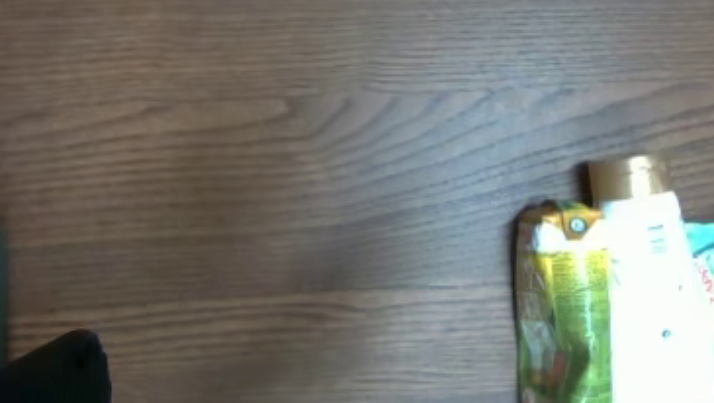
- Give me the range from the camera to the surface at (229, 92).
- 0.41 meters
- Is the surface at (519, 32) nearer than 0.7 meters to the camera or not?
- Yes
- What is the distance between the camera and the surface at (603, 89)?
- 0.41 meters
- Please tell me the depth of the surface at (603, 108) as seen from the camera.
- 0.41 meters
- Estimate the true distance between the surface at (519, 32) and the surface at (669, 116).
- 0.12 meters
